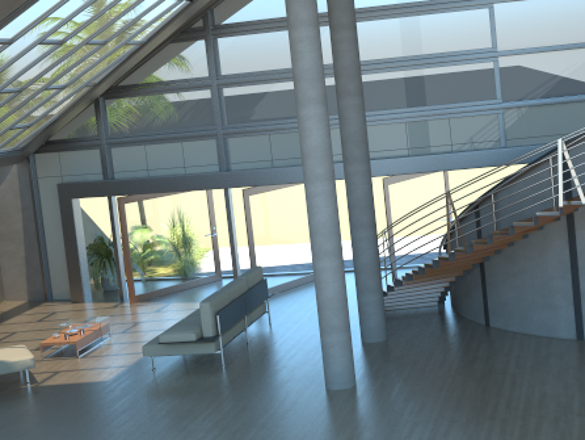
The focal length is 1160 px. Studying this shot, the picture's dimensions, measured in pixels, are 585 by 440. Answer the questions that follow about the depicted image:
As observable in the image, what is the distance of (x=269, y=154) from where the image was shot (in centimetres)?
2064

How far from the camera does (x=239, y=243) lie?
1106 inches

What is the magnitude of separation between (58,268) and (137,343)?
516 cm

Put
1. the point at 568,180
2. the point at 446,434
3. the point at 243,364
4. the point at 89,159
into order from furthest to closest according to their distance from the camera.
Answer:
the point at 89,159
the point at 243,364
the point at 568,180
the point at 446,434

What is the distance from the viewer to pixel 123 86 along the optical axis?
21453 mm

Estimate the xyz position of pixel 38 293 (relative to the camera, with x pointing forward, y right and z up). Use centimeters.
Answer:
(2303, -493, -142)

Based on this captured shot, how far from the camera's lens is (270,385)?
1476cm

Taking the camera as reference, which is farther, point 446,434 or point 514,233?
point 514,233

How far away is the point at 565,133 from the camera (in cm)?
1946

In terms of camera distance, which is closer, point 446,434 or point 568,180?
point 446,434

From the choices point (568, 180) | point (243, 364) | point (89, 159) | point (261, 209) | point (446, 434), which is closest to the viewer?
point (446, 434)

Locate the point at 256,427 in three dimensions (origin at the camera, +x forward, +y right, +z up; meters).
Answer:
(13.05, -0.40, -2.30)

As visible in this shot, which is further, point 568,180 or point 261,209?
point 261,209

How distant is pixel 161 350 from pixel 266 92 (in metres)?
6.05

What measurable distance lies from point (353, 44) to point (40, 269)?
9612mm

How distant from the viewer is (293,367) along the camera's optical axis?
613 inches

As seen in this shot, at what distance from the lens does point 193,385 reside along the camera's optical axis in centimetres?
1520

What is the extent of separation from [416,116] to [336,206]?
6193 millimetres

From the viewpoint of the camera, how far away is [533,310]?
15.7m

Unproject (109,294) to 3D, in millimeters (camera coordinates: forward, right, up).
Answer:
(22824, -3535, -1443)

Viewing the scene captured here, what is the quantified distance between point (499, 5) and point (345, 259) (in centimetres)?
662

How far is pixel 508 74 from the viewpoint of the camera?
63.9 ft

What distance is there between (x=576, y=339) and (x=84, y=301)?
10.4m
